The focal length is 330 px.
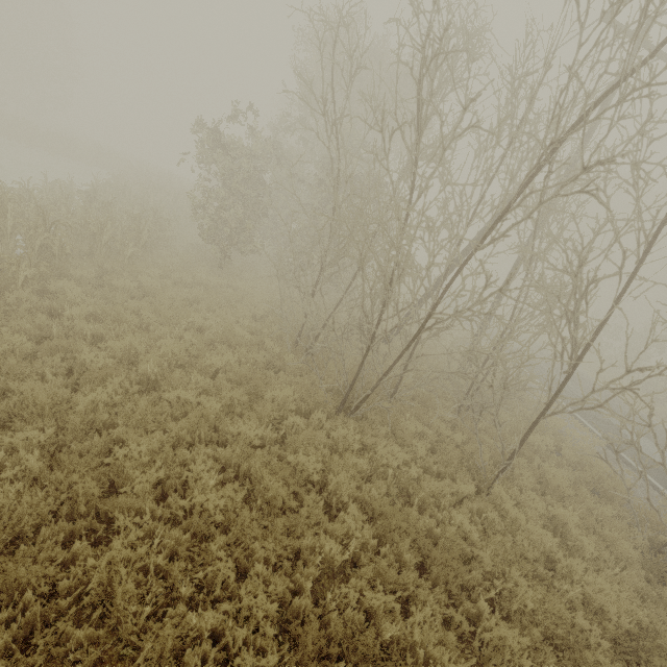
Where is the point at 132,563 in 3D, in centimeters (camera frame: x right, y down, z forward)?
(-239, 273, 397)

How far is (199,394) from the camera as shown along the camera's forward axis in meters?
7.32

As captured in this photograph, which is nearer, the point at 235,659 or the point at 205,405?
the point at 235,659

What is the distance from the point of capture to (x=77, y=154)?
2875 cm

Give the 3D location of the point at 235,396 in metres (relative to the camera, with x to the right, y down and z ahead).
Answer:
(-2.00, 1.28, 6.77)

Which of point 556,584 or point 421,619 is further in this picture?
point 556,584

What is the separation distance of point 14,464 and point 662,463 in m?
11.4

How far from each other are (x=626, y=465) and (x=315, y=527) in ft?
39.8

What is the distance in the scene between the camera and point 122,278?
955 centimetres

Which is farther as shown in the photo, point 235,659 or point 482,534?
point 482,534

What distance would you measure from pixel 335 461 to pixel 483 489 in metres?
3.95

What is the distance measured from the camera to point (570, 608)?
17.9ft

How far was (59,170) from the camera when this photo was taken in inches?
968

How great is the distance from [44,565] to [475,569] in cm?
598

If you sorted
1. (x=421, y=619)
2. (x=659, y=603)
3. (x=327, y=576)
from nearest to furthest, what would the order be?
1. (x=421, y=619)
2. (x=327, y=576)
3. (x=659, y=603)

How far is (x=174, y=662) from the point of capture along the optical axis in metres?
3.45

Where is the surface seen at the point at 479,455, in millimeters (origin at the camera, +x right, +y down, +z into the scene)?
(3355, 2806, 7641)

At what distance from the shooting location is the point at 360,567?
506cm

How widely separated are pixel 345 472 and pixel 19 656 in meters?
4.17

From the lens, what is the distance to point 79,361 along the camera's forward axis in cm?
643

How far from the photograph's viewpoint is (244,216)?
14961 mm

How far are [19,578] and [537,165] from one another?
318 inches

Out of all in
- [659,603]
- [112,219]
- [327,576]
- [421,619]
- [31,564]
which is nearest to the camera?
[31,564]
